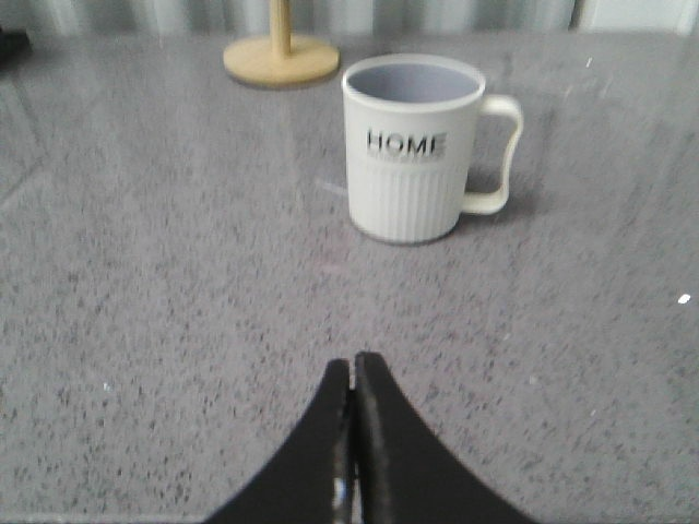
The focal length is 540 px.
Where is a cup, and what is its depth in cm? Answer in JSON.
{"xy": [428, 147], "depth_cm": 30.3}
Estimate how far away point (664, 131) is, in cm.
47.4
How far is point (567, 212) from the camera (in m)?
0.378
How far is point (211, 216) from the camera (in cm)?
37.4
